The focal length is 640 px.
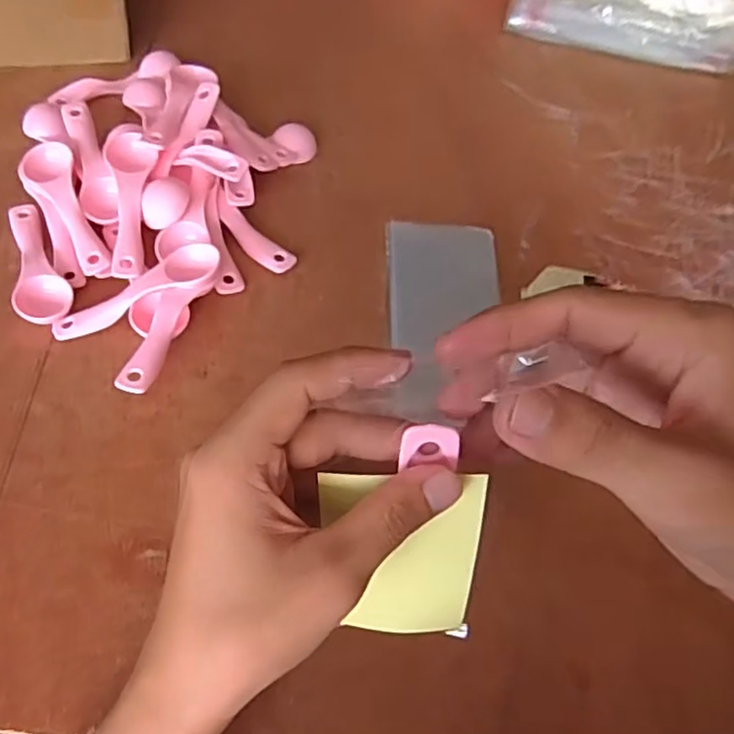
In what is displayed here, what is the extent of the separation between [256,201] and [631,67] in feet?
1.315

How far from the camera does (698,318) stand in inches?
8.70

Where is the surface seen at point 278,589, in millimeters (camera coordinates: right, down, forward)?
(-29, 73, 196)

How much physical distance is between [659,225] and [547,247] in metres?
0.094

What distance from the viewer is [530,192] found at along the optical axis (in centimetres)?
56.0

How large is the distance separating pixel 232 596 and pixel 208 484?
3.8cm

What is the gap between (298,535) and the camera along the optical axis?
21.1cm

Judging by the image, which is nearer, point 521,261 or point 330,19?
point 521,261

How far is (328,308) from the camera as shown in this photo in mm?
455

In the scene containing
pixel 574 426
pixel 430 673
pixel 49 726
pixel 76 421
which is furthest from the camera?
pixel 76 421

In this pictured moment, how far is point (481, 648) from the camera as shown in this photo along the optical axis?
32.5 centimetres

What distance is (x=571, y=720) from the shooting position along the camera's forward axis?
31.9cm

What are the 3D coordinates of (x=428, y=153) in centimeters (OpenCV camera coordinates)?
(4.0, -16.1, 57.1)

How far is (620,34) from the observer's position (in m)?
0.692

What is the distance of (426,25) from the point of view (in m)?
0.704

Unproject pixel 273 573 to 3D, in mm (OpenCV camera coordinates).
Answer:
(-31, 68, 198)

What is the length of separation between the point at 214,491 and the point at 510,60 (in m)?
0.585

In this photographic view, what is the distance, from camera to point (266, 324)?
1.435 ft

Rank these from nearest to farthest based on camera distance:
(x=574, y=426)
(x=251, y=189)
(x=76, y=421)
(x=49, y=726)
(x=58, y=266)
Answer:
1. (x=574, y=426)
2. (x=49, y=726)
3. (x=76, y=421)
4. (x=58, y=266)
5. (x=251, y=189)

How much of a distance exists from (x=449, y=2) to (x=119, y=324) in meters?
0.508

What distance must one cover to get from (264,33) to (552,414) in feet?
1.905

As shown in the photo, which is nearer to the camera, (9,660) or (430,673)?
(9,660)

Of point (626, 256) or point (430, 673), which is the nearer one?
point (430, 673)
